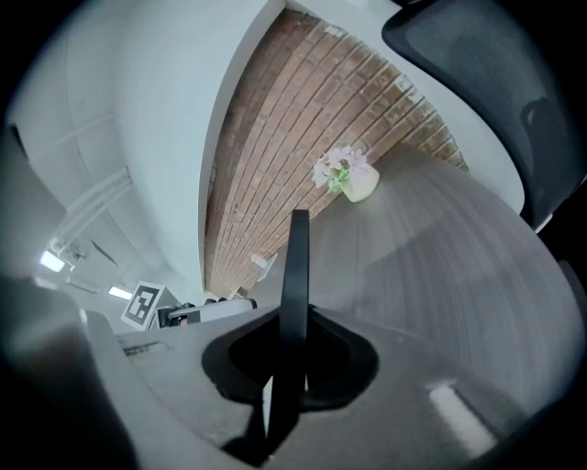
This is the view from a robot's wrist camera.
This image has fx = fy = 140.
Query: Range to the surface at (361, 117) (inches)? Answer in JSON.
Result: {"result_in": 15.4}
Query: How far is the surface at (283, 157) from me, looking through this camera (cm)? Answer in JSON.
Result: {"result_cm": 60.2}
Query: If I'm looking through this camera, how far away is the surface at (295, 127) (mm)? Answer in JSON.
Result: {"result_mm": 494}
